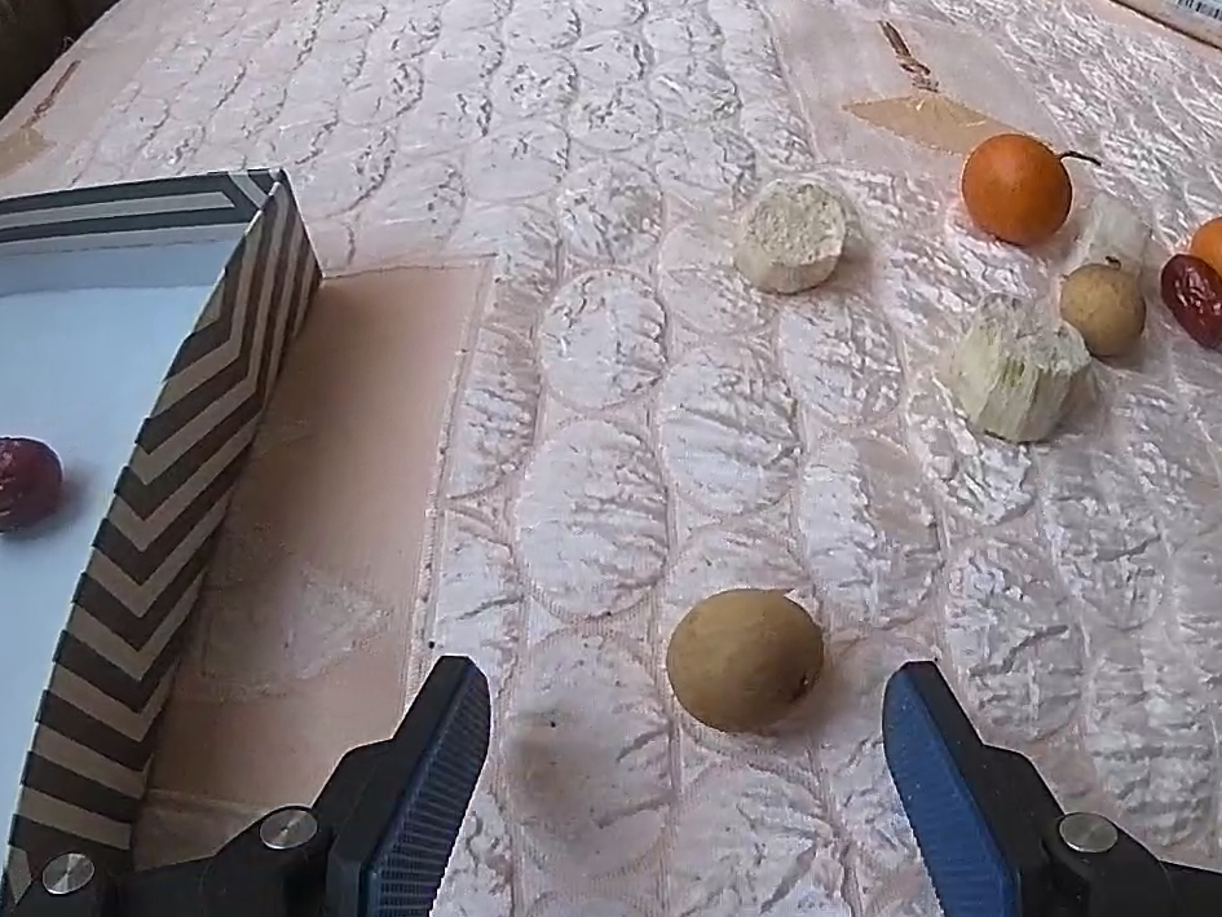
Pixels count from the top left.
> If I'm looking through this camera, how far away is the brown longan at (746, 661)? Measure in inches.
4.8 inches
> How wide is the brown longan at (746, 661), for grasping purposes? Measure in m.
0.025 meters
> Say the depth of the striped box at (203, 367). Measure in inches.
5.2 inches
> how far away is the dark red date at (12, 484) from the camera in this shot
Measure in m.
0.132 meters
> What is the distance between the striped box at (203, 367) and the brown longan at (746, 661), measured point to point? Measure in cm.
11.5 centimeters
